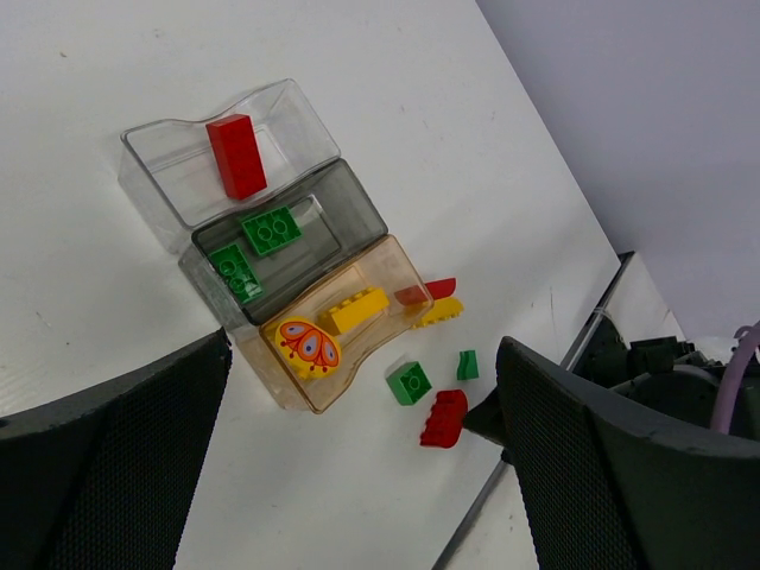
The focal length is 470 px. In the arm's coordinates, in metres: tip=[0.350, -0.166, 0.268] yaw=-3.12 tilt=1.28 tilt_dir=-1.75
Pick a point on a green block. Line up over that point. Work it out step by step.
Green block: pixel (273, 230)
Going straight down, the gripper lands at: (181, 400)
Offset right in the picture ~ 0.049 m
Offset up in the picture ~ 0.146 m
Picture right, in the arm's axes = (cos(yaw), sin(yaw)) = (cos(-3.12), sin(-3.12)) = (-1.000, -0.022)
Picture up, in the arm's axes = (-sin(yaw), cos(yaw)) = (0.022, -1.000)
Move = offset right * picture right + offset up * picture up = 0.049 * (-1.000, -0.022) + 0.146 * (0.022, -1.000) = (-0.046, -0.147) m
New position = tip + move = (0.350, -0.166) + (-0.046, -0.147) = (0.304, -0.313) m
Length of the move = sqrt((-0.046)**2 + (-0.147)**2) = 0.154 m
Lined up to begin with (within 0.02 m)? 0.154 >= 0.02, so no
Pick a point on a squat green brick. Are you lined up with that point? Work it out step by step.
Squat green brick: pixel (410, 385)
Going straight down, the gripper lands at: (181, 400)
Offset right in the picture ~ 0.213 m
Offset up in the picture ~ 0.029 m
Picture right, in the arm's axes = (cos(yaw), sin(yaw)) = (cos(-3.12), sin(-3.12)) = (-1.000, -0.022)
Picture up, in the arm's axes = (-sin(yaw), cos(yaw)) = (0.022, -1.000)
Move = offset right * picture right + offset up * picture up = 0.213 * (-1.000, -0.022) + 0.029 * (0.022, -1.000) = (-0.212, -0.034) m
New position = tip + move = (0.350, -0.166) + (-0.212, -0.034) = (0.138, -0.200) m
Length of the move = sqrt((-0.212)**2 + (-0.034)**2) = 0.215 m
Lined up (within 0.02 m)? 0.215 >= 0.02, so no
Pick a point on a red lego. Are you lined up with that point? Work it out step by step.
Red lego: pixel (230, 133)
Going straight down, the gripper lands at: (181, 400)
Offset right in the picture ~ -0.005 m, after correcting for the viewing angle (in raw pixels, the point is right of the landing spot)
Offset up in the picture ~ 0.206 m
Picture right, in the arm's axes = (cos(yaw), sin(yaw)) = (cos(-3.12), sin(-3.12)) = (-1.000, -0.022)
Picture up, in the arm's axes = (-sin(yaw), cos(yaw)) = (0.022, -1.000)
Move = offset right * picture right + offset up * picture up = -0.005 * (-1.000, -0.022) + 0.206 * (0.022, -1.000) = (0.010, -0.206) m
New position = tip + move = (0.350, -0.166) + (0.010, -0.206) = (0.360, -0.372) m
Length of the move = sqrt(0.010**2 + (-0.206)**2) = 0.206 m
Lined up (within 0.02 m)? 0.206 >= 0.02, so no
